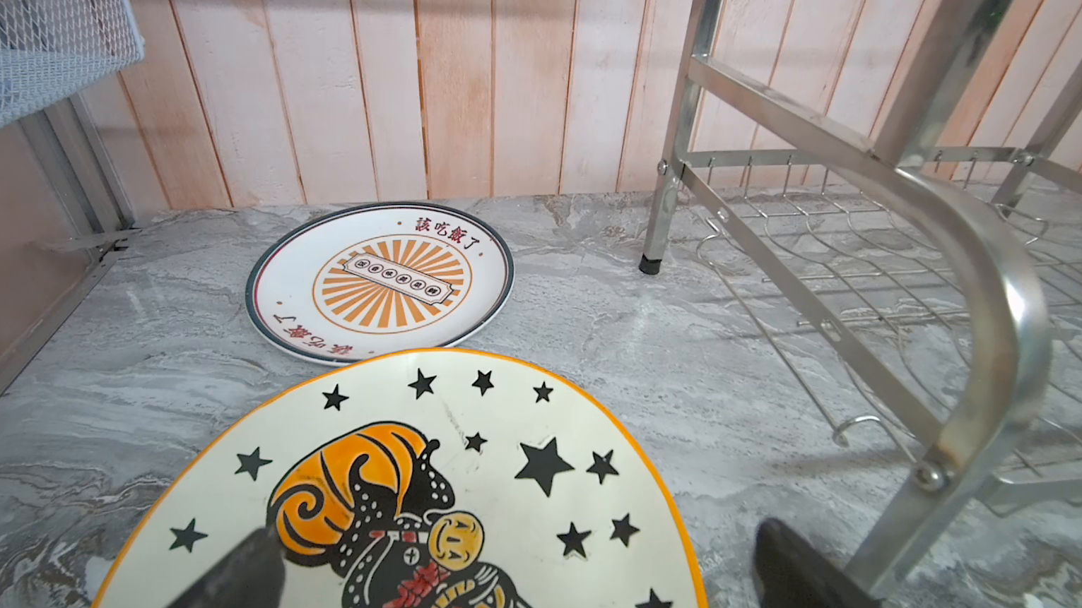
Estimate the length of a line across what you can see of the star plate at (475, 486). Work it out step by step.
Actual span ~ 21.9 cm
Edge pixels: (143, 519), (680, 519)
Span in pixels = 680 - 143 = 537 px
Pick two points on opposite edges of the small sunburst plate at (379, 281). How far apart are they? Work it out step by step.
Actual span ~ 18.0 cm
Edge pixels: (246, 303), (511, 257)
Span in pixels = sqrt((511 - 246)**2 + (303 - 257)**2) = 269 px
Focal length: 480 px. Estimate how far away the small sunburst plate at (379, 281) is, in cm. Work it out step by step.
Distance from the camera = focal length * actual span / span in pixels = 480 * 18.0 / 269 = 32.1 cm
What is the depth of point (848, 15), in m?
0.467
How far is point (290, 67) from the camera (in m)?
0.409
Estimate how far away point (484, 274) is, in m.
0.350
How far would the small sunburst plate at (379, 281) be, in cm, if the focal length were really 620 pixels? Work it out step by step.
Distance from the camera = focal length * actual span / span in pixels = 620 * 18.0 / 269 = 41.5 cm
